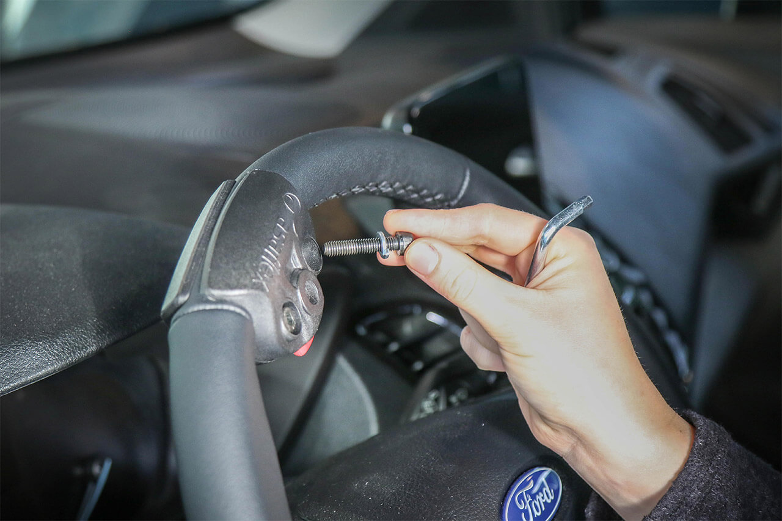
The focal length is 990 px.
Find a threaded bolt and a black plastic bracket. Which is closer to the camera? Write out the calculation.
Threaded bolt: pixel (369, 245), depth ≈ 50.4 cm
Black plastic bracket: pixel (253, 264), depth ≈ 41.8 cm
Comparison: 41.8 < 50.4
Closer: black plastic bracket
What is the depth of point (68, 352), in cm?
51.6
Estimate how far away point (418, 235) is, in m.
0.531
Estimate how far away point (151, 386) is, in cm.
71.8
